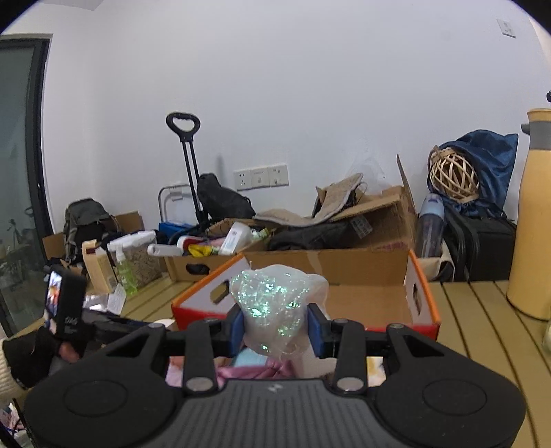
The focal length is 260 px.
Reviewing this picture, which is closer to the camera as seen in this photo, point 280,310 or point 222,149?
point 280,310

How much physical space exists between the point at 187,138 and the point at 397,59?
0.886 m

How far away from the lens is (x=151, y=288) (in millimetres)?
579

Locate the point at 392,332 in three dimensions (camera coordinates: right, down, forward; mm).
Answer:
(43, 31, 86)

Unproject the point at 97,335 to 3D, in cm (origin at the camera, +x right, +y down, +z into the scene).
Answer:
(-20.5, 9.9, 22.9)

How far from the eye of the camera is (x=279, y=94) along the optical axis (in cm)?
93.5

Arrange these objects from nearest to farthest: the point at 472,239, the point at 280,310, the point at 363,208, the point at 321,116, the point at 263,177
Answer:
the point at 280,310
the point at 472,239
the point at 363,208
the point at 321,116
the point at 263,177

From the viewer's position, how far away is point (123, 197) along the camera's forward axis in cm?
142.3

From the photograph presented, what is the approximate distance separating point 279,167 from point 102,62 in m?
1.663

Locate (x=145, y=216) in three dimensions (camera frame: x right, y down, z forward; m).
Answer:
(-0.795, -0.194, 1.402)

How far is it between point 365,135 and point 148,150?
114.0cm

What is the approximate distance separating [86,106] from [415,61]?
2.139m

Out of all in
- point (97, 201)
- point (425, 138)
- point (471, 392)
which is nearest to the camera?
point (471, 392)

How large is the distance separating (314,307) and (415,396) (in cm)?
8.1

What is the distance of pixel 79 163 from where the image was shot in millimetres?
1408

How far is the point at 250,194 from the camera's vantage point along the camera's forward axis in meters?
1.127

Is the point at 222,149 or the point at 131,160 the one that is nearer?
the point at 222,149

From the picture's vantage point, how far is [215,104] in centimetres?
104.3

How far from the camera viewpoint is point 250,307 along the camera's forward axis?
5.20 inches

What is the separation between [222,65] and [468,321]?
1296mm

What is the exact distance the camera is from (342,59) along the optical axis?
792mm

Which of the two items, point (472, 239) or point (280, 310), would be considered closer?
point (280, 310)

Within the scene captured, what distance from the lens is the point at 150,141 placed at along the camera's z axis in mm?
1228
